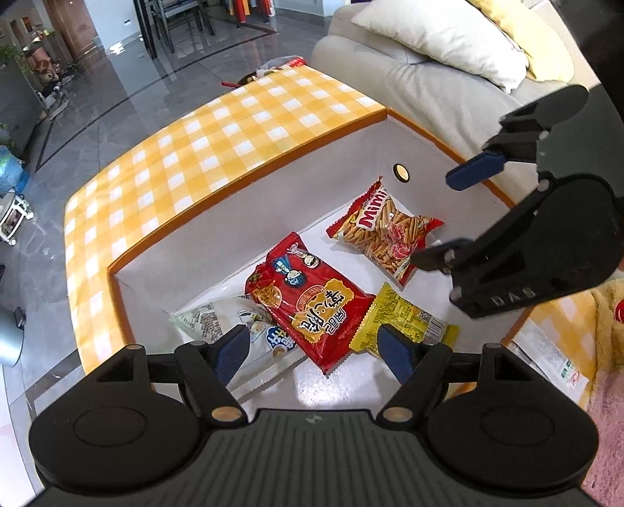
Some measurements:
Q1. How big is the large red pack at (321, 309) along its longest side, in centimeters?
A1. 11.2 cm

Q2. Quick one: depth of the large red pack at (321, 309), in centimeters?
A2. 24.9 cm

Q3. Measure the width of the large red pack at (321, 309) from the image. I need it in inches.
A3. 2.9 in

